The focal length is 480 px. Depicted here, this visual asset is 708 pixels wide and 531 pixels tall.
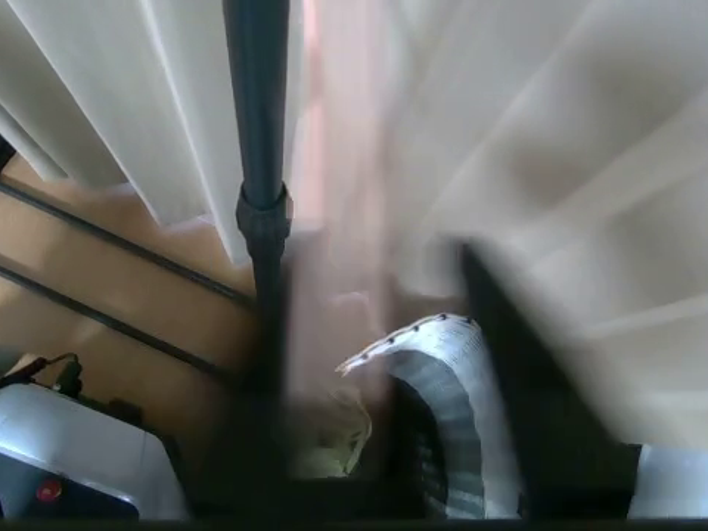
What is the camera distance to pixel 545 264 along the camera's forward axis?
0.645 metres

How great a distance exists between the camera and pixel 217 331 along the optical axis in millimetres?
1018

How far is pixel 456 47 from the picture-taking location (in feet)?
1.309

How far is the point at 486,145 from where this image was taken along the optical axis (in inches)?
19.16

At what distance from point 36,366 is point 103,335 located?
12.9 cm

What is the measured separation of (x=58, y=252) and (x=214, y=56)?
689 millimetres

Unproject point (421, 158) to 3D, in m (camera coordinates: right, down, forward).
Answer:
(0.076, -0.121, 0.548)

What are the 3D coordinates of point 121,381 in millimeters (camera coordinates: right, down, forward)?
(-473, 236, 972)

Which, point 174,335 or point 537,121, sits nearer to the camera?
point 537,121

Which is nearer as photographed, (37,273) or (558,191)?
(558,191)

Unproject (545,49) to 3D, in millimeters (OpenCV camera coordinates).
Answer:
(144, -163, 363)

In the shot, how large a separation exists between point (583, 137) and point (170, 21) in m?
0.412

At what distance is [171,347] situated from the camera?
0.996 metres

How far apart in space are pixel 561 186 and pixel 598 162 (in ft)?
0.174

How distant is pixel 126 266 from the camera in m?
1.016

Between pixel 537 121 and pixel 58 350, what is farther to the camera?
pixel 58 350

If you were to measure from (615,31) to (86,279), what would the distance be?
3.327ft

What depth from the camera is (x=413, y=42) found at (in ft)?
1.353

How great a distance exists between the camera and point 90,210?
3.357 ft

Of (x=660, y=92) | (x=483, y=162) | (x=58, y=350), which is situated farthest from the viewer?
(x=58, y=350)

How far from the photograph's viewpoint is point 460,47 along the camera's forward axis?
398 millimetres

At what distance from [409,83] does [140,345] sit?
80.1cm

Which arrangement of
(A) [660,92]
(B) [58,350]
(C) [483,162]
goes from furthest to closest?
1. (B) [58,350]
2. (C) [483,162]
3. (A) [660,92]
